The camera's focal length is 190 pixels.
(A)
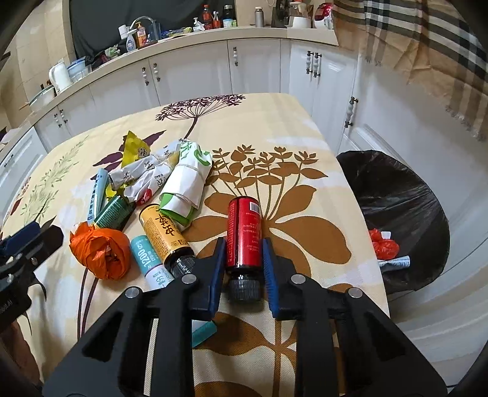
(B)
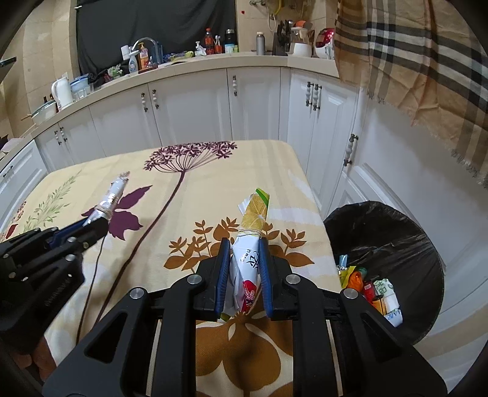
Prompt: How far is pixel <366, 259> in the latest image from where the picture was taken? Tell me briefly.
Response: The camera is 31.1 centimetres from pixel <366, 259> in the latest image.

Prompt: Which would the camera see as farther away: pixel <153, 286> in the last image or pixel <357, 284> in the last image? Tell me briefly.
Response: Pixel <357, 284> in the last image, I'd say.

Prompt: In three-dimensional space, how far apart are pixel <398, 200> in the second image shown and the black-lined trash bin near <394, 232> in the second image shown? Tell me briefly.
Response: Best guess: 13.9 centimetres.

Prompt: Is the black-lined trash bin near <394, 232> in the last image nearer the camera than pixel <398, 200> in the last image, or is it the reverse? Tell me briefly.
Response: The black-lined trash bin near <394, 232> in the last image is nearer.

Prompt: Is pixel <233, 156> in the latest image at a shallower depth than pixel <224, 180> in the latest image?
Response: No

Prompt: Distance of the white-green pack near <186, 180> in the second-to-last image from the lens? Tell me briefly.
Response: It's roughly 14.6 centimetres from the lens.

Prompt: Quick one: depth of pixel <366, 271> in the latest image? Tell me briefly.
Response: Depth: 30.0 centimetres.

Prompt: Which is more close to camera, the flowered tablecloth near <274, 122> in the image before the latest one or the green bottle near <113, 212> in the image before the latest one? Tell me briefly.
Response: The green bottle is closer to the camera.

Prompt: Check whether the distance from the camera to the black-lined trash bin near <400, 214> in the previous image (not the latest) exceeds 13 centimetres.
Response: Yes

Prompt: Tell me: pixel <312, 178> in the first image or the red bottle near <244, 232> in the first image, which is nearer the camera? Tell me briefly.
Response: The nearer one is the red bottle near <244, 232> in the first image.

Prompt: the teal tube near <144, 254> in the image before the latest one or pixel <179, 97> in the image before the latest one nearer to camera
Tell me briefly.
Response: The teal tube near <144, 254> in the image before the latest one is nearer.

